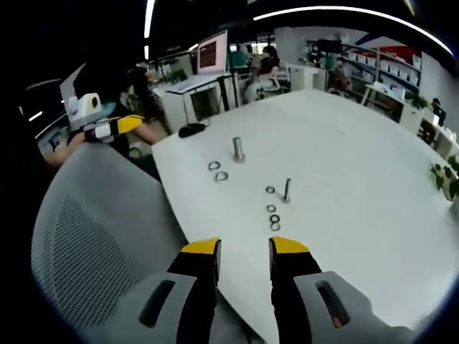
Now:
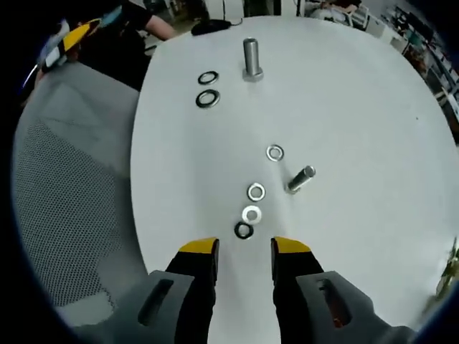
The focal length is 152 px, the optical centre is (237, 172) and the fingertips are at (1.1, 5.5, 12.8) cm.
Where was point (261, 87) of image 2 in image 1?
[248, 162]
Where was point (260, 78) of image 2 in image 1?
[244, 158]
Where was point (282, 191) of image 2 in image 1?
[282, 203]
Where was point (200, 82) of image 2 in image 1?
[210, 169]
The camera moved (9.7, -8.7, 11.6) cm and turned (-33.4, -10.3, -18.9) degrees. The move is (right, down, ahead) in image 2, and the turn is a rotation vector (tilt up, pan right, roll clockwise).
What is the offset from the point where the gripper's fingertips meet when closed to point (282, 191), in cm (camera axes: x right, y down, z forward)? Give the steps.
Same point in image 1: (282, 203)
Lens distortion: small
Corrected for the turn = (282, 203) rotated by (33.4, 10.3, 18.9) degrees = (317, 131)
Shift in y = 131 - 191 = -60 px
Pixels from centre = 131 - 172 = -41 px
Depth = (focal length × move down - pixels from centre × move ahead) / shift = (152 × (-8.7) - (-41) × 11.6) / (-60) = (-1322.4 - (-475.6)) / (-60) = -846.8 / (-60) = 14.1 cm
Right of the camera = (x - centre x) × depth / focal length = (282 - 237) × 14.1 / 152 = 4.2 cm
Down from the camera = (y - centre y) × depth / focal length = (191 - 172) × 14.1 / 152 = 1.8 cm
Offset = (right, down, depth) - fingertips = (4.2, 1.8, 14.1) - (1.1, 5.5, 12.8) = (3.1, -3.7, 1.3) cm
If I closed now, would that point be between the fingertips? no
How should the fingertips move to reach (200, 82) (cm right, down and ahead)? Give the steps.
Same point in image 1: (210, 169)
Lens distortion: too large to triangulate
Estimated depth ≈ 20.6 cm
Right of the camera ≈ -5.9 cm
Down from the camera ≈ -14.3 cm
Offset = (right, down, depth) - fingertips = (-5.9, -14.3, 20.6) - (1.1, 5.5, 12.8) = (-7.0, -19.8, 7.8) cm
If I closed now, would that point be between the fingertips? no
